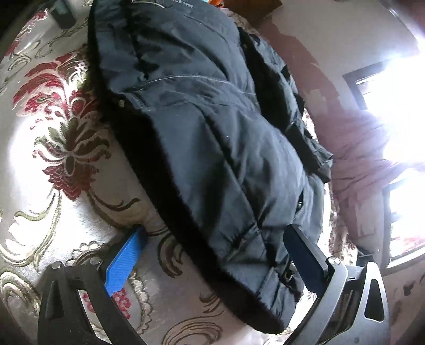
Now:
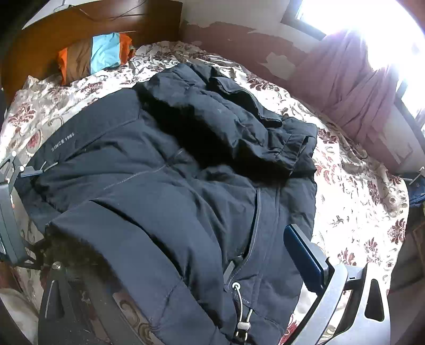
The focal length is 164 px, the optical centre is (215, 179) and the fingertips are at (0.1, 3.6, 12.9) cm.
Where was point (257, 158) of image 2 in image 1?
[303, 142]
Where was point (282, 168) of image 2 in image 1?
[315, 161]
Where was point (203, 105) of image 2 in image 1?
[285, 82]
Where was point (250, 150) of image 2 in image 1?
[300, 135]
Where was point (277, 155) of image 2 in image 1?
[315, 151]
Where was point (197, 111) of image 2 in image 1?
[281, 81]
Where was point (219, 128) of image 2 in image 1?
[289, 104]
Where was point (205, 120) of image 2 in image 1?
[283, 91]
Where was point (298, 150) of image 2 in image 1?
[326, 159]
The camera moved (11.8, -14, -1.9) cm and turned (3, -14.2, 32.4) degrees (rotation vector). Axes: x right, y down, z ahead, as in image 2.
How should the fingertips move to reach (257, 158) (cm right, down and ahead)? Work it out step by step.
In image 1: (303, 142)
Lens distortion: too large to triangulate
Depth ≈ 29.1 cm
Right of the camera ≈ 7.7 cm
Down from the camera ≈ -3.8 cm
Offset = (right, down, depth) - fingertips = (7.7, -3.8, 29.1) - (0.1, 3.6, 12.9) = (7.6, -7.4, 16.2) cm
Would the fingertips close on that exact spot? no
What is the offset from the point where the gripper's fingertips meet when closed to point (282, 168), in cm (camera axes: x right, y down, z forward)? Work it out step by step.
In image 1: (315, 161)
Lens distortion: too large to triangulate
Depth ≈ 28.0 cm
Right of the camera ≈ 12.2 cm
Down from the camera ≈ -1.9 cm
Offset = (right, down, depth) - fingertips = (12.2, -1.9, 28.0) - (0.1, 3.6, 12.9) = (12.1, -5.5, 15.1) cm
Would the fingertips close on that exact spot? no
